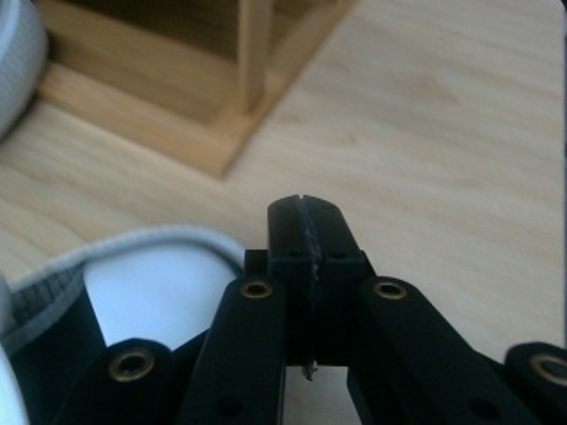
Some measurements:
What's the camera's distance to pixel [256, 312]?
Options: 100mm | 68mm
68mm
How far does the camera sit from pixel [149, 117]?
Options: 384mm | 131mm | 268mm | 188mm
188mm
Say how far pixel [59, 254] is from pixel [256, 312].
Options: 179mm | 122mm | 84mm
122mm
